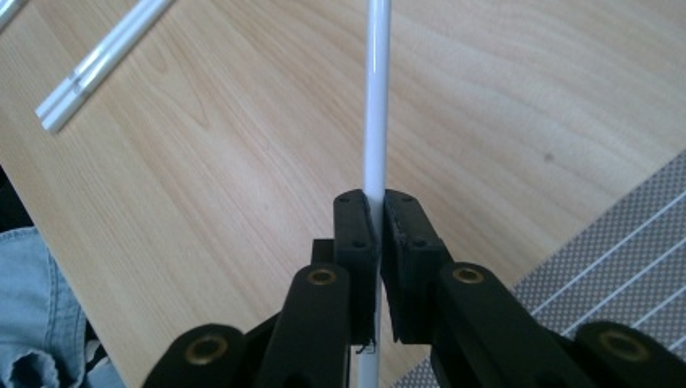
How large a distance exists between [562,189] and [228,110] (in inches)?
6.65

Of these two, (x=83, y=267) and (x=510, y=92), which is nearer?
(x=510, y=92)

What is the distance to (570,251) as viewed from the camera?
0.14 m

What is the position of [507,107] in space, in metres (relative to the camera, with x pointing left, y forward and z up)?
(-0.075, 0.159, 0.039)

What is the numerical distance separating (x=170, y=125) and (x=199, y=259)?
0.261 ft

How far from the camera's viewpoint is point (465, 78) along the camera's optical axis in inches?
6.52

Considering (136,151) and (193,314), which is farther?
(136,151)

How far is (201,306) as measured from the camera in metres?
0.18

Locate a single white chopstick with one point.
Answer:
[377,97]

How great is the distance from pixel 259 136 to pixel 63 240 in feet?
0.45

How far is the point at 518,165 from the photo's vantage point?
155mm

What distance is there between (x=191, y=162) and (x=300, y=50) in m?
0.09

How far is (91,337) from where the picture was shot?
0.683ft

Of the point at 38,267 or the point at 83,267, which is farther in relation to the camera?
the point at 38,267

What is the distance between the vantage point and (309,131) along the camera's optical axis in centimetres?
18.1

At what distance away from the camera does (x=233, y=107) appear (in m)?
0.19

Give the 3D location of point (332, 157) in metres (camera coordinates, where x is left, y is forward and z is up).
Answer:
(0.005, 0.176, 0.018)

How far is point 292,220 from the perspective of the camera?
0.18 meters
